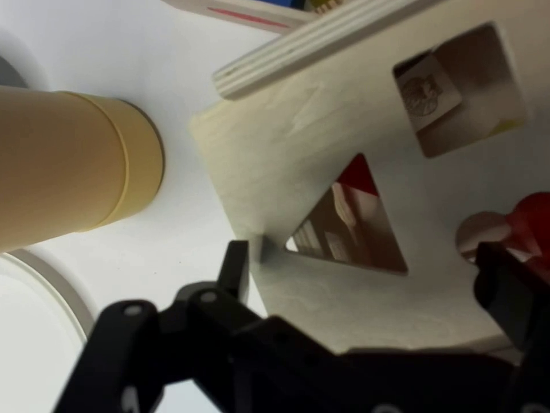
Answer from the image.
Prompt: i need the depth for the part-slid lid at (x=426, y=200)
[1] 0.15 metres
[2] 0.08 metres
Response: [1]

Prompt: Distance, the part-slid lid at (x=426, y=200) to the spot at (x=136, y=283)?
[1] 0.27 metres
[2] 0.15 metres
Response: [1]

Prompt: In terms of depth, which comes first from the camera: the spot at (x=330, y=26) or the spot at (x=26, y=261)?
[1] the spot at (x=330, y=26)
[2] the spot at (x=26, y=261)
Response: [1]

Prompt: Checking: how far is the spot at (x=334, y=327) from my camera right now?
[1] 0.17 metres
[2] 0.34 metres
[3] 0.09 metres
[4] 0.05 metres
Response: [1]

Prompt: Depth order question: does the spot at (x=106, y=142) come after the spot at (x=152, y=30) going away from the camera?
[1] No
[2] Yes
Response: [1]

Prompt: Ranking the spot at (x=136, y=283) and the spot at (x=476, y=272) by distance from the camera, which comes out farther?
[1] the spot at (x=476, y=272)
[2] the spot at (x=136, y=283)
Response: [2]

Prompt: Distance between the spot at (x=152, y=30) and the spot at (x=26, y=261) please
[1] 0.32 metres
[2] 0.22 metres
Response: [2]

